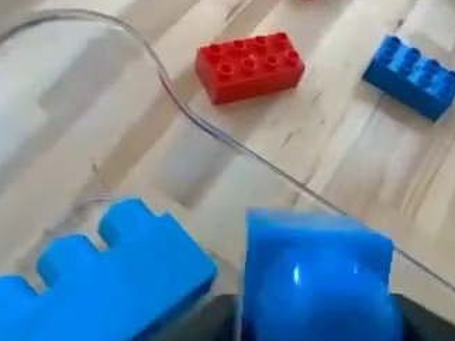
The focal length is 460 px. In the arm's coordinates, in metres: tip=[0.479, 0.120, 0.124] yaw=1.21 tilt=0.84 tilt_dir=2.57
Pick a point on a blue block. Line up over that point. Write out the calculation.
Blue block: at (313, 319)
Going straight down, the gripper lands at: (312, 317)
Gap right in the picture ≈ -0.008 m
Gap up in the picture ≈ -0.008 m
Picture right, in the arm's axes = (cos(yaw), sin(yaw)) = (cos(1.21), sin(1.21)) = (0.353, 0.936)
Picture up, in the arm's axes = (-sin(yaw), cos(yaw)) = (-0.936, 0.353)
Move = gap right · picture right + gap up · picture up = -0.008 · (0.353, 0.936) + (-0.008) · (-0.936, 0.353) = (0.005, -0.010) m
Target = tip + move = (0.479, 0.120) + (0.005, -0.010) = (0.484, 0.110) m
Length of the move = √(0.005² + (-0.010)²) = 0.011 m
Lined up before the move (within 0.02 m)? 0.011 < 0.02, so yes
